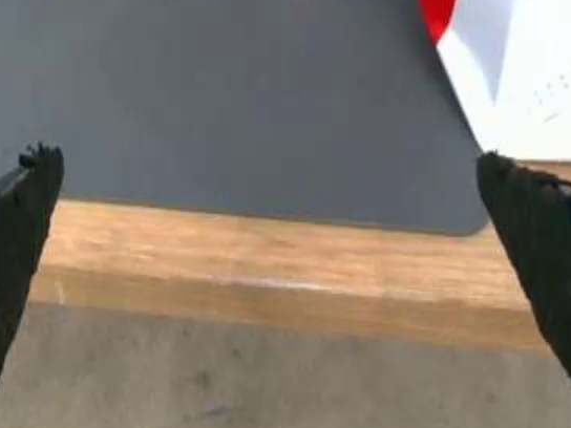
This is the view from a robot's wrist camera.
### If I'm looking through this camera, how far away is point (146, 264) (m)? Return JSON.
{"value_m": 0.188}

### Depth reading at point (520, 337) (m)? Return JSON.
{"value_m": 0.198}

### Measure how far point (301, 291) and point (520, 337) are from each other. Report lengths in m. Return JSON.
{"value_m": 0.081}

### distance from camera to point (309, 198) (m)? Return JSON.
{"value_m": 0.209}

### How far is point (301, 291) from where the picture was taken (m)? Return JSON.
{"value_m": 0.189}

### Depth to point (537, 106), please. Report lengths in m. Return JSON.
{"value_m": 0.207}

